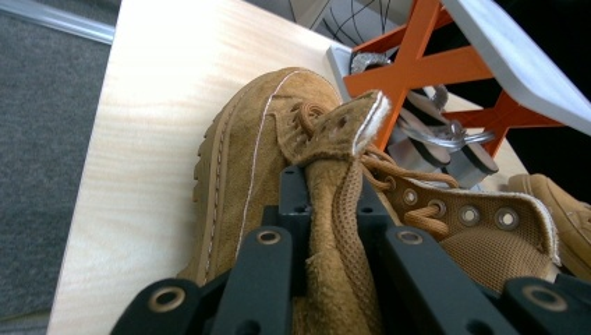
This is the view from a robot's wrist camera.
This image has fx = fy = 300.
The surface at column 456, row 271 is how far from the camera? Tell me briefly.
The z-distance from the camera to the surface at column 456, row 271 is 5.8 centimeters.
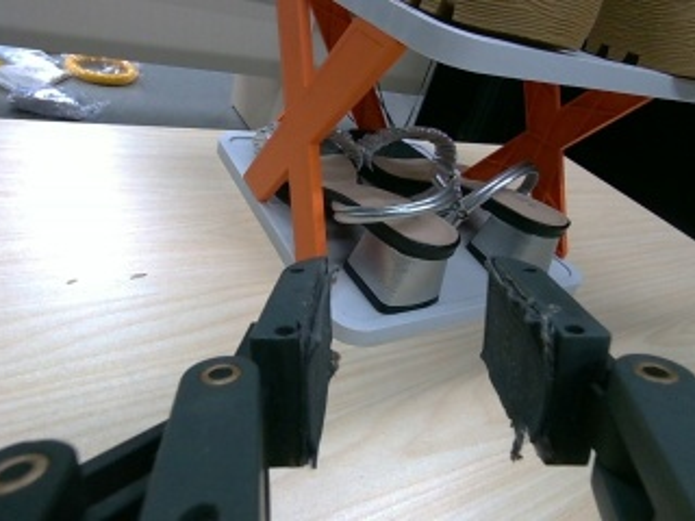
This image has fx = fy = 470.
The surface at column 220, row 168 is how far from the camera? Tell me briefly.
The z-distance from the camera to the surface at column 220, row 168 is 40.2 centimeters.
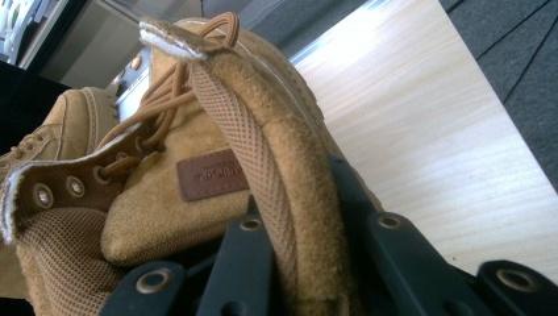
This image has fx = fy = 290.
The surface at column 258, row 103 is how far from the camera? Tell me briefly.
The z-distance from the camera to the surface at column 258, row 103 is 7.1 centimeters.
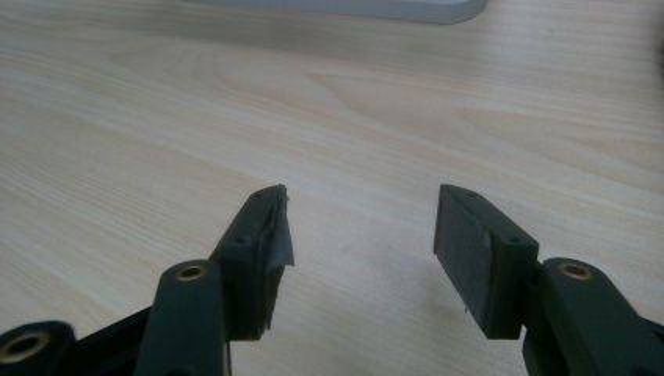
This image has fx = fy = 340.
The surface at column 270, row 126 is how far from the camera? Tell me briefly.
The z-distance from the camera to the surface at column 270, row 126 is 18.1 centimeters.
